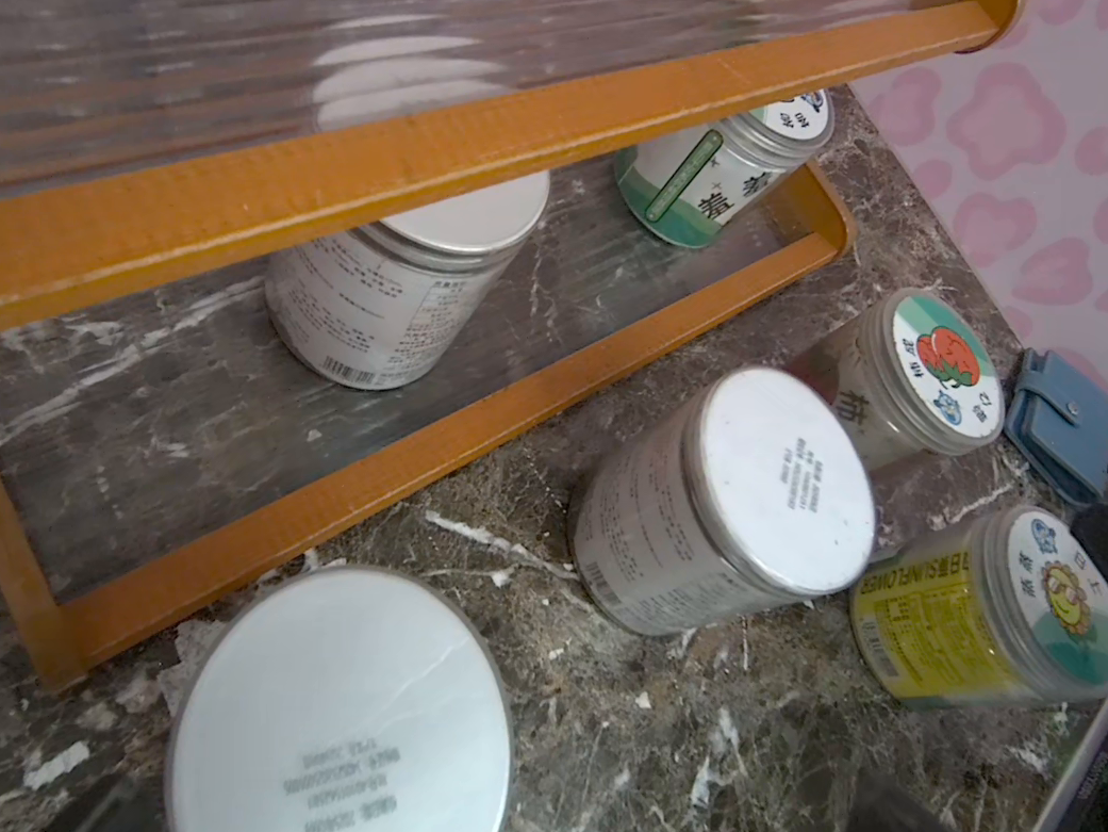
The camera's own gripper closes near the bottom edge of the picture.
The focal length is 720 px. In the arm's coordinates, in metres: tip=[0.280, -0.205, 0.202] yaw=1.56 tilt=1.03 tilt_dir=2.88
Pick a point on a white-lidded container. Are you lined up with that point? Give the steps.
White-lidded container: pixel (342, 734)
Spot straight below the gripper: (344, 820)
Error right in the image ≈ -0.002 m
Error up in the image ≈ 0.018 m
Image right, in the arm's axes = (cos(yaw), sin(yaw)) = (cos(1.56), sin(1.56)) = (0.011, 1.000)
Image up, in the arm's axes = (-sin(yaw), cos(yaw)) = (-1.000, 0.011)
Move = error right × image right + error up × image up = -0.002 × (0.011, 1.000) + 0.018 × (-1.000, 0.011) = (-0.018, -0.002) m
Target = tip + move = (0.280, -0.205) + (-0.018, -0.002) = (0.262, -0.207) m
Length of the move = √((-0.018)² + (-0.002)²) = 0.018 m
Lined up (within 0.02 m)? 0.018 < 0.02, so yes
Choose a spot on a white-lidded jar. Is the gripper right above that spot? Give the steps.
White-lidded jar: pixel (725, 521)
Spot straight below the gripper: (344, 820)
Error right in the image ≈ 0.127 m
Error up in the image ≈ 0.087 m
Image right, in the arm's axes = (cos(yaw), sin(yaw)) = (cos(1.56), sin(1.56)) = (0.011, 1.000)
Image up, in the arm's axes = (-sin(yaw), cos(yaw)) = (-1.000, 0.011)
Move = error right × image right + error up × image up = 0.127 × (0.011, 1.000) + 0.087 × (-1.000, 0.011) = (-0.086, 0.128) m
Target = tip + move = (0.280, -0.205) + (-0.086, 0.128) = (0.194, -0.077) m
Length of the move = √((-0.086)² + 0.128²) = 0.154 m
Lined up (within 0.02 m)? 0.154 ≥ 0.02, so no
